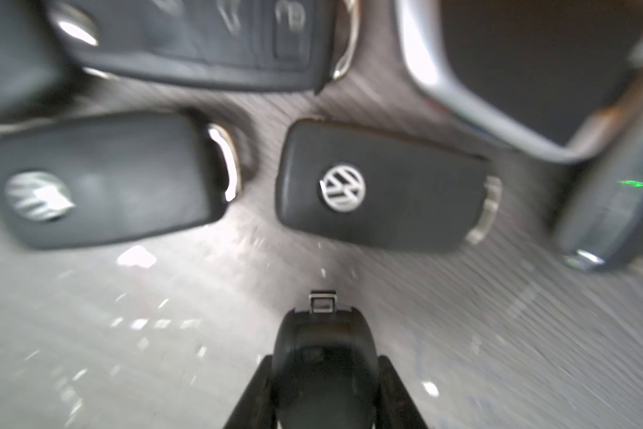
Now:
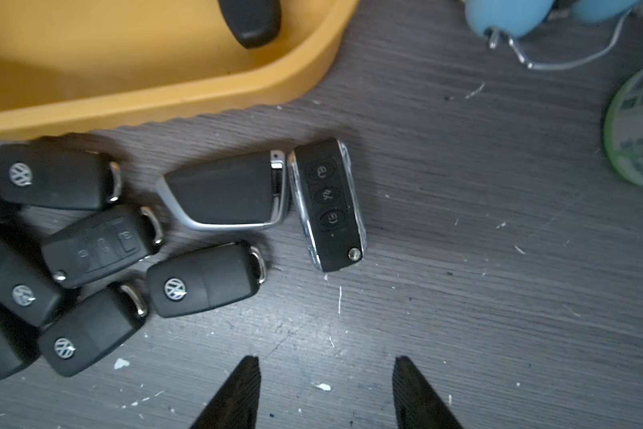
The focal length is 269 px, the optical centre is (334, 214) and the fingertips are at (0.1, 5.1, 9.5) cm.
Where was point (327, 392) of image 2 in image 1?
[431, 397]
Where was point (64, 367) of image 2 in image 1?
[31, 230]
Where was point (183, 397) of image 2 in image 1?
[228, 339]
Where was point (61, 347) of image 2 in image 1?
[29, 191]
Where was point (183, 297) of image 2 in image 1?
[352, 211]
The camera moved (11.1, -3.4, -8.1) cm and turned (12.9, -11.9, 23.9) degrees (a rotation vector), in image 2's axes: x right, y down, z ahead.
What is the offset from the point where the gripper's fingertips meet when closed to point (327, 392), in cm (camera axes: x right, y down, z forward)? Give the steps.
Match in image 1: (431, 397)
Lens distortion: small
Corrected for the turn = (431, 397) rotated by (-12.9, 11.9, -23.9) degrees = (640, 447)
Shift in x = 640 - 327 = 313 px
Pixels from centre = 640 - 334 = 306 px
Depth = (focal length × move right - pixels from centre × move ahead) / shift = (269 × 11.1 - 306 × (-8.1)) / 313 = (2985.9 - (-2478.6)) / 313 = 5464.5 / 313 = 17.5 cm
Right of the camera ≈ -0.5 cm
Down from the camera ≈ 10.8 cm
Offset = (right, down, depth) - fingertips = (-0.5, 10.8, 17.5) - (0.1, 5.1, 9.5) = (-0.6, 5.7, 8.0) cm
Would the fingertips close on that exact spot? no
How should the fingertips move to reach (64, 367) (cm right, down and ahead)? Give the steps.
Match in image 1: (31, 230)
Lens distortion: small
Corrected for the turn = (31, 230) rotated by (-12.9, 11.9, -23.9) degrees = (155, 384)
Shift in x = 155 - 64 = 91 px
Pixels from centre = 155 - 334 = -179 px
Depth = (focal length × move right - pixels from centre × move ahead) / shift = (269 × 11.1 - (-179) × (-8.1)) / 91 = (2985.9 - 1449.9) / 91 = 1536 / 91 = 16.9 cm
Right of the camera ≈ -17.1 cm
Down from the camera ≈ 9.0 cm
Offset = (right, down, depth) - fingertips = (-17.1, 9.0, 16.9) - (0.1, 5.1, 9.5) = (-17.2, 3.9, 7.4) cm
Would the fingertips close on that exact spot? no
